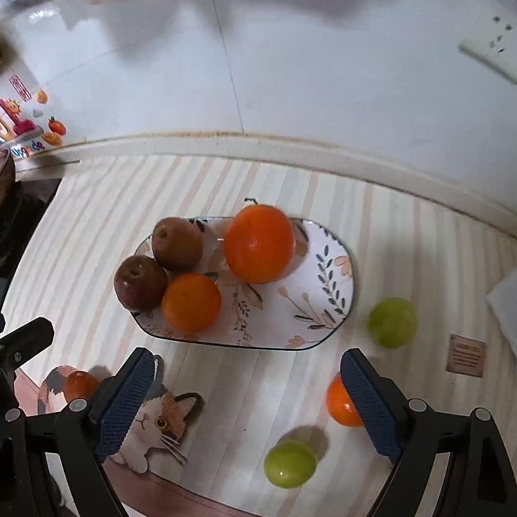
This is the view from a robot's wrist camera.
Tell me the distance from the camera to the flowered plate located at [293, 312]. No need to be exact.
Estimated at 29 centimeters.
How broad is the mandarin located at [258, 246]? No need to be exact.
Around 7 centimeters across.
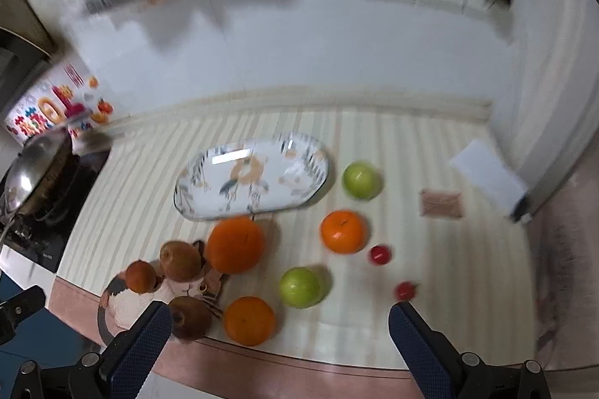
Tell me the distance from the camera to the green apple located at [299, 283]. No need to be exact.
Estimated at 30 centimeters.
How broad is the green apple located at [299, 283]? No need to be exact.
Around 5 centimeters across.
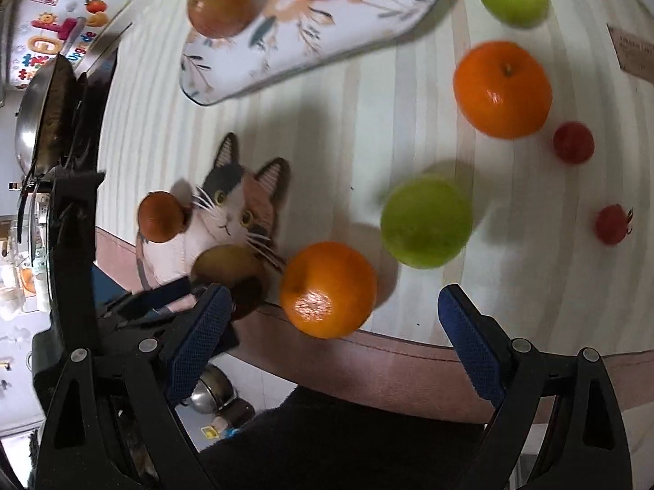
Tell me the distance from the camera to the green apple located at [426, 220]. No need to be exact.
Estimated at 13 centimeters.
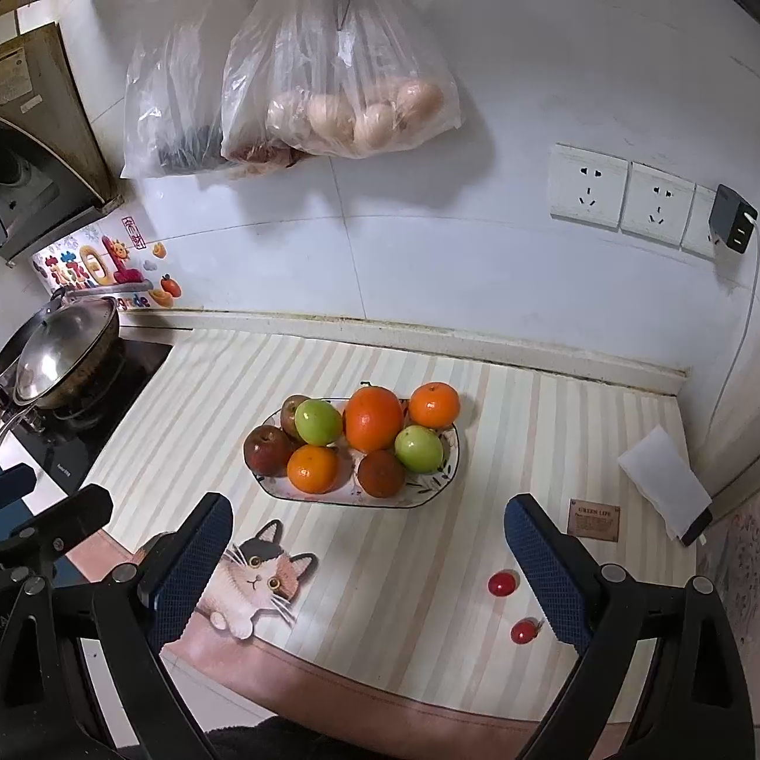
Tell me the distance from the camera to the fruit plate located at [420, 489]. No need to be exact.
Estimated at 43 centimeters.
